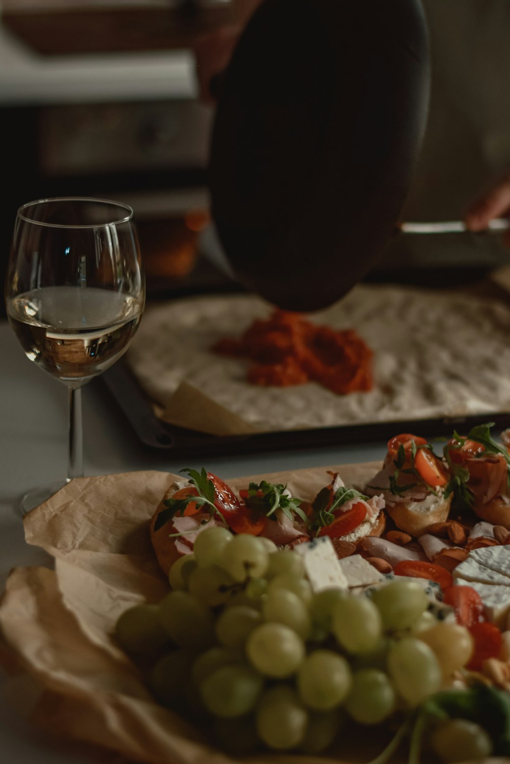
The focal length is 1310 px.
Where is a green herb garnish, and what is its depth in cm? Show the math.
Location: (273, 500)
Edge pixels: (248, 491), (307, 518)
Size in pixels = √((307 − 248)² + (518 − 491)²) = 65 px
True size ≈ 3.3 cm
Depth = focal length × true size ÷ size in pixels = 1310 × 3.3 ÷ 65 = 66.5 cm
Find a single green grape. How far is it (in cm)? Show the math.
Location: (413, 670)
Edge pixels: (404, 637), (422, 700)
Size in pixels = √((422 − 404)² + (700 − 637)²) = 66 px
True size ≈ 2.7 cm
Depth = focal length × true size ÷ size in pixels = 1310 × 2.7 ÷ 66 = 53.6 cm
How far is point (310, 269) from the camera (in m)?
0.829
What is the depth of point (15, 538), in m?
0.688
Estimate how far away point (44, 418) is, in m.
0.839
